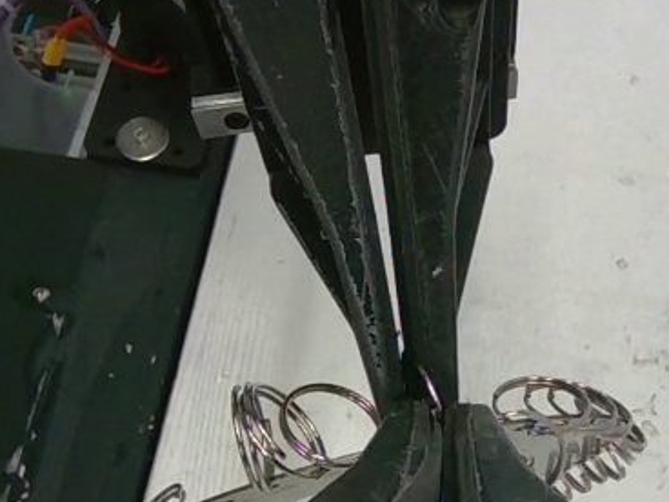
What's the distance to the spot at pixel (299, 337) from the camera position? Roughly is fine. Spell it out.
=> Seventeen inches
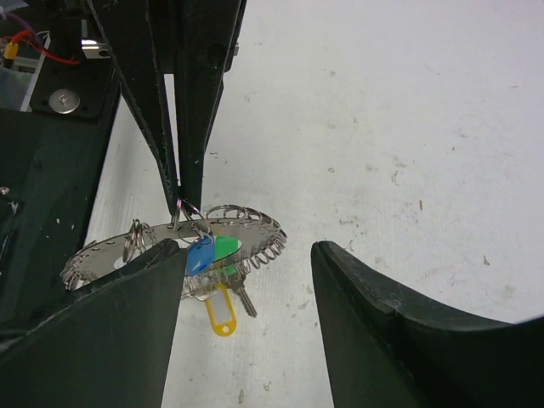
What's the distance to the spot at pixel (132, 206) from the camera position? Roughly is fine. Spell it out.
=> Fourteen inches
